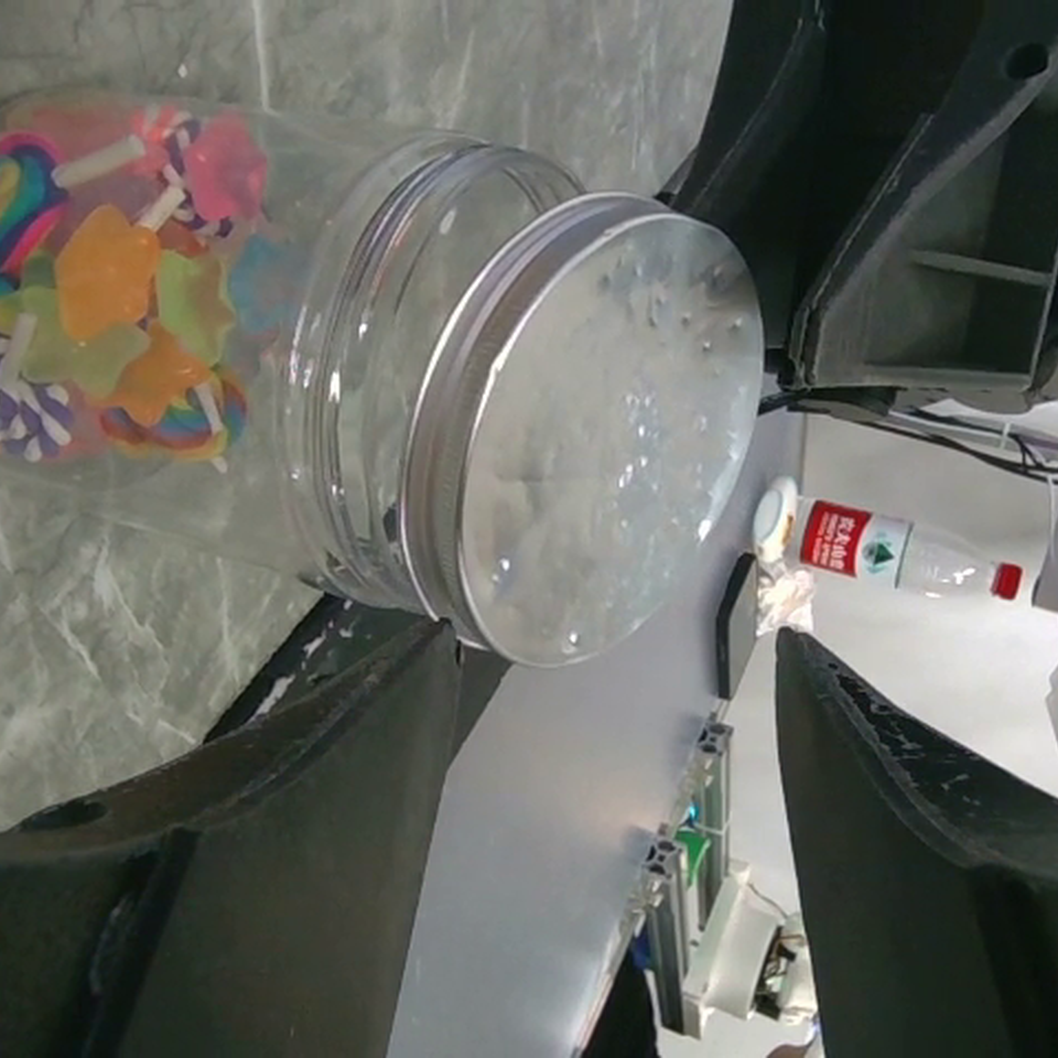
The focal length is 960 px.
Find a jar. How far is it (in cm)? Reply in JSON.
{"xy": [378, 362], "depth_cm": 13.4}
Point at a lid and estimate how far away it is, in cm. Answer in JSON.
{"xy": [587, 413], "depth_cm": 14.5}
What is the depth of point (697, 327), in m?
0.163
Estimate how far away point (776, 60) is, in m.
0.199
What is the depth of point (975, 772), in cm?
8.8
